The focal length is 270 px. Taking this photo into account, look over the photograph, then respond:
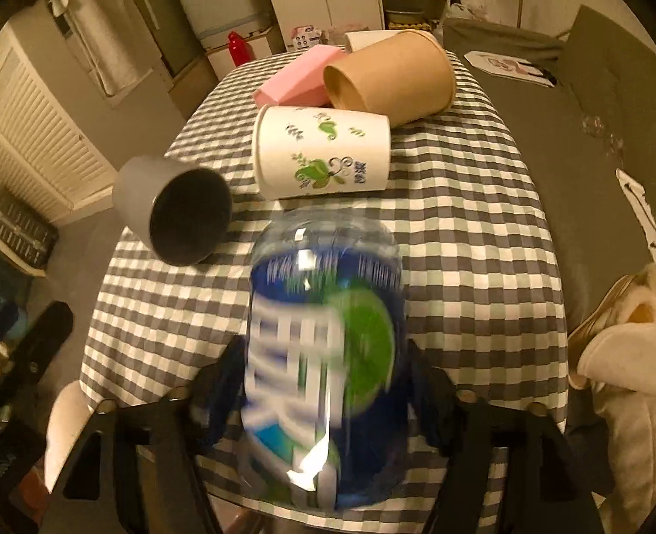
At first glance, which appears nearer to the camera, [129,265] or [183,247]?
[183,247]

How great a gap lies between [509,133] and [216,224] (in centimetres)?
28.6

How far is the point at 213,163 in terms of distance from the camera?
240 mm

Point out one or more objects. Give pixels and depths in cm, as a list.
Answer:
- blue-labelled bottle (324, 366): 7.3 cm

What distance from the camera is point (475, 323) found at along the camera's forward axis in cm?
13.5

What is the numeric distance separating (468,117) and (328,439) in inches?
11.25

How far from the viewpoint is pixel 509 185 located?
0.170 metres

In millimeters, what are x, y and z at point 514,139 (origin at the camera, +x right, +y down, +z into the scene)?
(443, -303, 469)

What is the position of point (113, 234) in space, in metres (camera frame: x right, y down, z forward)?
(-1.062, -0.166, 1.016)

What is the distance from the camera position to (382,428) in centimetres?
7.2

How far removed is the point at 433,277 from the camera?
0.496 feet

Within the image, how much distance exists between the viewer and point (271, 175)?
154mm

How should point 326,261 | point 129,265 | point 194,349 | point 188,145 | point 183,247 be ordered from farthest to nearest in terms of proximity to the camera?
point 188,145 → point 129,265 → point 183,247 → point 194,349 → point 326,261

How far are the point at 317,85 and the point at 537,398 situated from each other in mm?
299

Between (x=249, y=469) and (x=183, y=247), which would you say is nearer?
(x=249, y=469)

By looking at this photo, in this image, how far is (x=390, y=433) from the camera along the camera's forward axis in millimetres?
73

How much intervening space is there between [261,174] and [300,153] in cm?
2.7

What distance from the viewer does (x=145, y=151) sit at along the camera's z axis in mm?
1030
